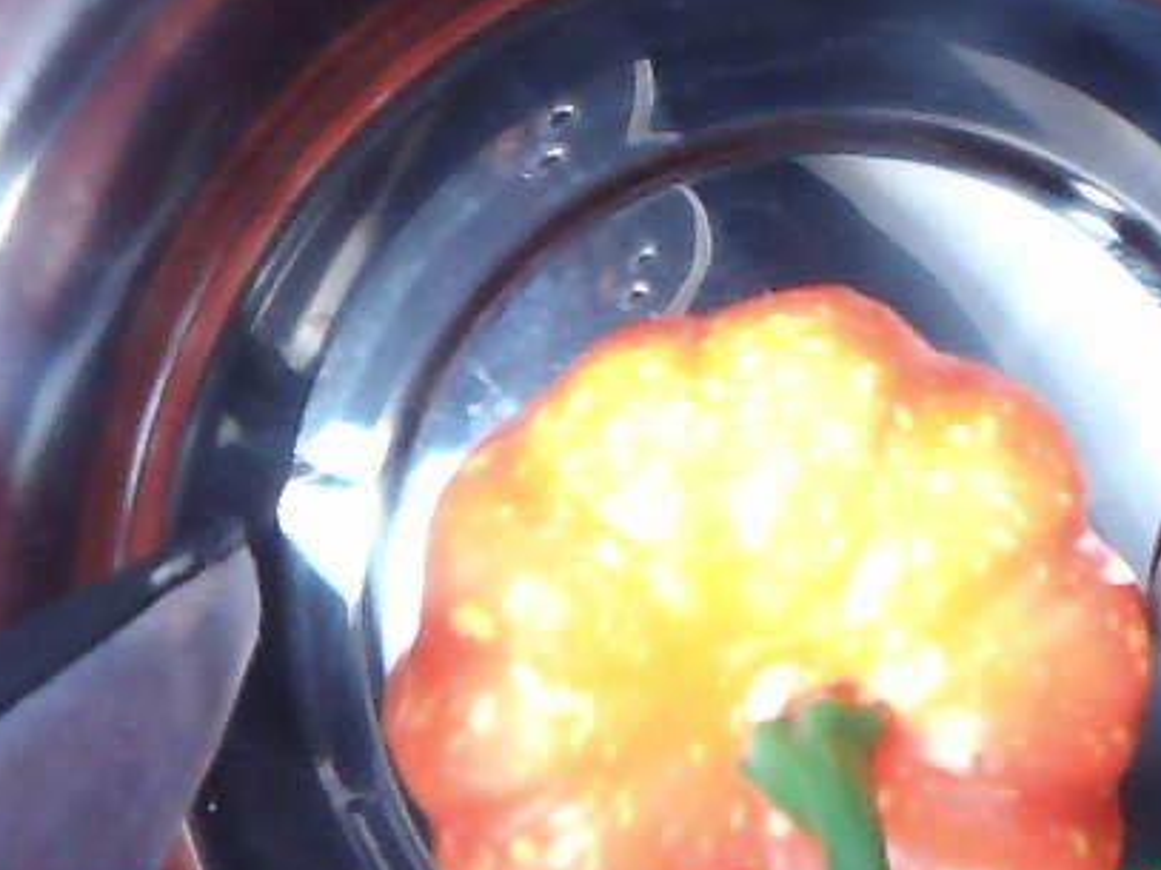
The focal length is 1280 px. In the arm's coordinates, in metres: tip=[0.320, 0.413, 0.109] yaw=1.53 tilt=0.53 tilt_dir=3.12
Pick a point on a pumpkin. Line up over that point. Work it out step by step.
Pumpkin: at (771, 626)
Spot straight below the gripper: (706, 555)
Offset right in the image ≈ 0.005 m
Offset up in the image ≈ -0.006 m
Image right, in the arm's axes = (cos(yaw), sin(yaw)) = (cos(1.53), sin(1.53)) = (0.041, 0.999)
Image up, in the arm's axes = (-sin(yaw), cos(yaw)) = (-0.999, 0.041)
Move = offset right * image right + offset up * image up = 0.005 * (0.041, 0.999) + (-0.006) * (-0.999, 0.041) = (0.006, 0.005) m
Goal = tip + move = (0.320, 0.413) + (0.006, 0.005) = (0.326, 0.418) m
Length of the move = sqrt(0.006^2 + 0.005^2) = 0.008 m
Lined up already (within 0.02 m)? 0.008 < 0.02, so yes
